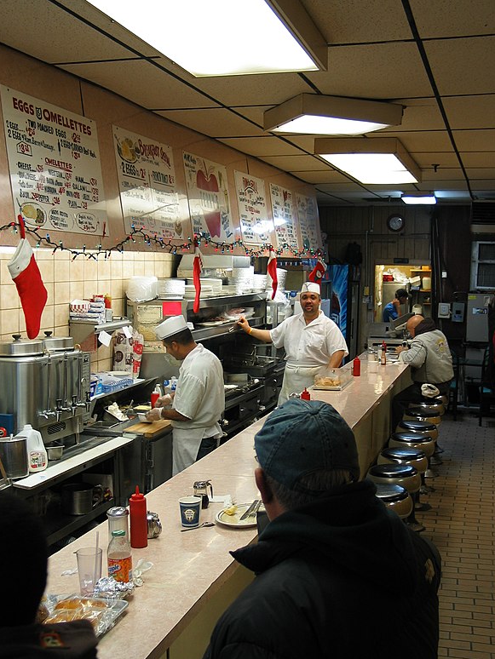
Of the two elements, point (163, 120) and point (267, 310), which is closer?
point (163, 120)

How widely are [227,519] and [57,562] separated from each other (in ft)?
2.51

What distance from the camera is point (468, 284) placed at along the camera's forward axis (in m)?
12.3

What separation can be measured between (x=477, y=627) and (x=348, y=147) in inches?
137

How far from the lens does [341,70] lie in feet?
12.4

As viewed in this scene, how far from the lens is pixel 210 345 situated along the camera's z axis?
301 inches

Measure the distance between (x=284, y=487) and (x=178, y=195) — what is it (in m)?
3.97

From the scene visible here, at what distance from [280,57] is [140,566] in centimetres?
216

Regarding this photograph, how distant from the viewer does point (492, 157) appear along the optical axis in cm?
676

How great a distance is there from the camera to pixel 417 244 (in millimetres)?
12522

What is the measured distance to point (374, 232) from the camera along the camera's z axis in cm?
1272

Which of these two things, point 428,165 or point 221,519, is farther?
point 428,165

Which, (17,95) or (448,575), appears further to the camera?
(448,575)

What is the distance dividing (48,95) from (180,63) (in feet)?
3.15

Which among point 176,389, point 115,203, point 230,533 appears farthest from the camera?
point 176,389

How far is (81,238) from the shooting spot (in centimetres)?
408

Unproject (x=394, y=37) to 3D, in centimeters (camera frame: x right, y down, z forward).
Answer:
(67, -134, 323)

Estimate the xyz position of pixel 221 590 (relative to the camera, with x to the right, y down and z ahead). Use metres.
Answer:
(-0.11, 1.08, 2.91)

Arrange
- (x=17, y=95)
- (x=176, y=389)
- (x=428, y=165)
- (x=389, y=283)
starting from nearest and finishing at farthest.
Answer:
(x=17, y=95) < (x=176, y=389) < (x=428, y=165) < (x=389, y=283)

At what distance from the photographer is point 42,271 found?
5077 mm

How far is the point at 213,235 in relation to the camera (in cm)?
590

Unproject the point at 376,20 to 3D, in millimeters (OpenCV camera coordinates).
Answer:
(548, -1320, 2995)

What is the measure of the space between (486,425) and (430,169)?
4697 mm
